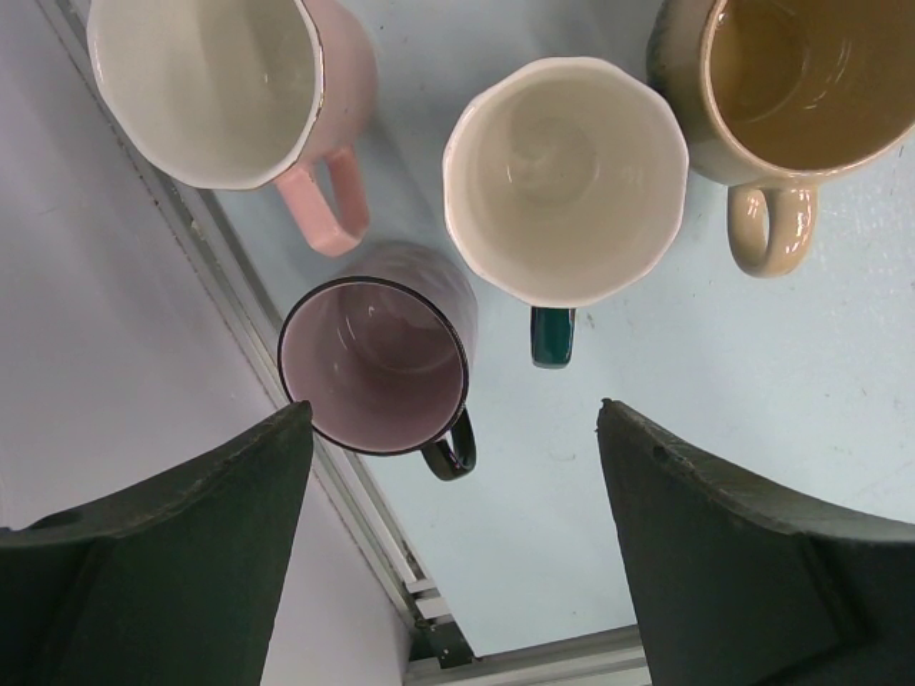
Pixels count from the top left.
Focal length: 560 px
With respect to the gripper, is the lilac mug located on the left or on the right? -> left
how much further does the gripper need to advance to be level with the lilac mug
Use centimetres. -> 13.4 cm
